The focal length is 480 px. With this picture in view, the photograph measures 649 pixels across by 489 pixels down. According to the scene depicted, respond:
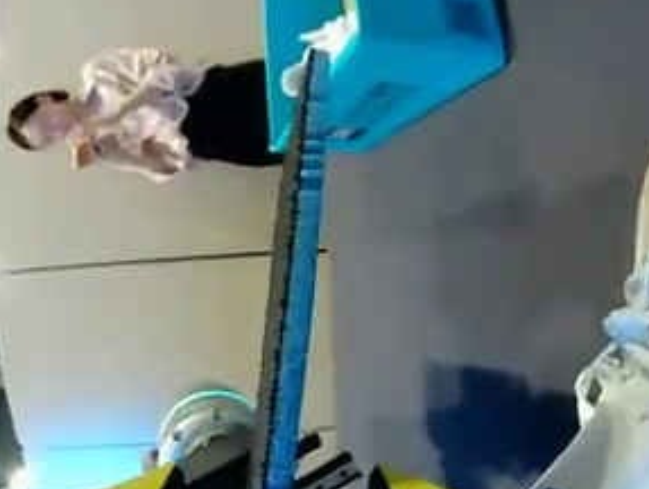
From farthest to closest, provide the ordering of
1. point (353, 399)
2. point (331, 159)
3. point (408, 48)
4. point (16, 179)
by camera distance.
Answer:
point (16, 179) → point (331, 159) → point (353, 399) → point (408, 48)

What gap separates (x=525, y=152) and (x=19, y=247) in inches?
73.40

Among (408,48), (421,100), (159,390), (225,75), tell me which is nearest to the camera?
(408,48)

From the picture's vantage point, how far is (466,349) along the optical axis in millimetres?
470

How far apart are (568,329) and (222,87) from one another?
1.363 metres

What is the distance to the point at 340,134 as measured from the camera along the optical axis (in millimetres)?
604

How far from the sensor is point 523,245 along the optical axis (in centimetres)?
38.2

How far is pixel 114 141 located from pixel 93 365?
3.089ft

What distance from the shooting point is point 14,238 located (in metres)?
1.614

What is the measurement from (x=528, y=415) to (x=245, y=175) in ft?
5.303

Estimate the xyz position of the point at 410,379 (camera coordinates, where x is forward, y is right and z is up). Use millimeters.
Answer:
(599, 115, -174)

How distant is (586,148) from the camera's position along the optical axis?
0.303 meters

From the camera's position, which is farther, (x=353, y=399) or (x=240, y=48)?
(x=240, y=48)

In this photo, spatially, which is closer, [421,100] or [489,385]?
[489,385]

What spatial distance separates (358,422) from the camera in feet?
2.630

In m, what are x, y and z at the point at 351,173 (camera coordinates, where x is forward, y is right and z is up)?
(0.777, 0.045, 0.117)

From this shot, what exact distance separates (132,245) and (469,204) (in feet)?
5.158

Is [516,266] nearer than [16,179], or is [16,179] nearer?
[516,266]

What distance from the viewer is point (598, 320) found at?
29.8 centimetres

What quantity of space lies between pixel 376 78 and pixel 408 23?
77 millimetres

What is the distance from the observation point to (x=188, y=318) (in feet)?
6.037

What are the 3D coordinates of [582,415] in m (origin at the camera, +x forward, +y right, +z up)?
(0.190, 0.124, -0.076)

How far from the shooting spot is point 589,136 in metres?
0.300
